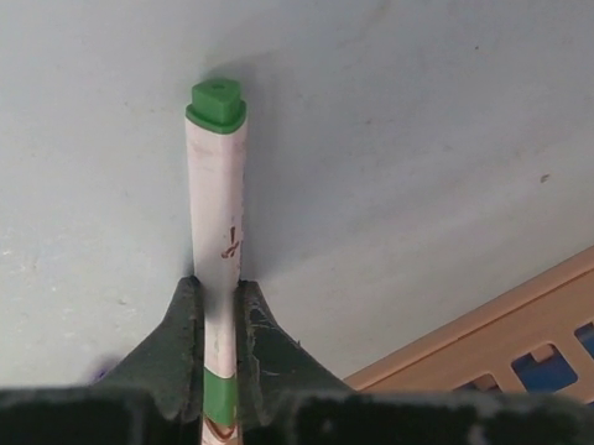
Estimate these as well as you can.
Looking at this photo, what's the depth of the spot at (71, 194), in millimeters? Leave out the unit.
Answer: 117
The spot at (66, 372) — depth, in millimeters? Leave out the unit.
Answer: 158
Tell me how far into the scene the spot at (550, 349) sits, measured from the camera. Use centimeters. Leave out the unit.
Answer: 17.1
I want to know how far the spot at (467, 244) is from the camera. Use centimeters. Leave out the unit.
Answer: 16.3
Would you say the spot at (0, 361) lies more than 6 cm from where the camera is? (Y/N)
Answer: Y.
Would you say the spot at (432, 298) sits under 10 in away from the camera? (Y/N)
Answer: Y.
